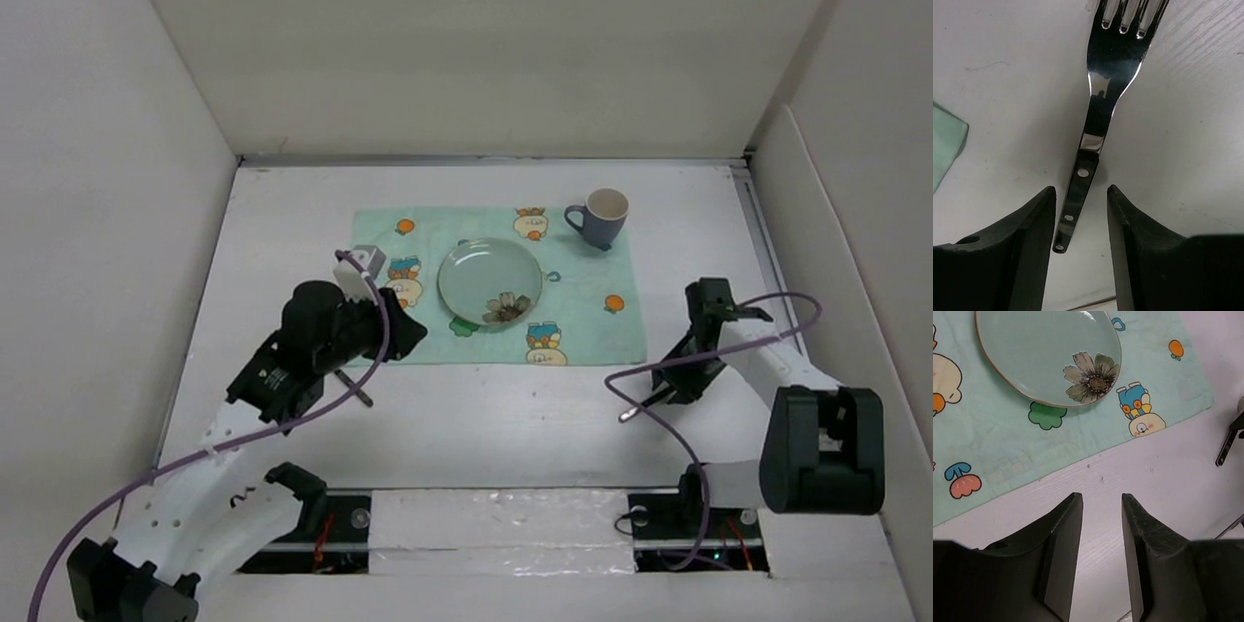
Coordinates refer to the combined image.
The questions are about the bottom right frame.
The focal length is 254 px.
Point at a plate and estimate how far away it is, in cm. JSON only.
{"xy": [1050, 356], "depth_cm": 34.6}
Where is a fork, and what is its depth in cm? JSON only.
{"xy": [1227, 443], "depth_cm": 49.0}
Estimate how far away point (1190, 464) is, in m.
0.444
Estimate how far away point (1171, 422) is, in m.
0.437
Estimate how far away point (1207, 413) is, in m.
0.486
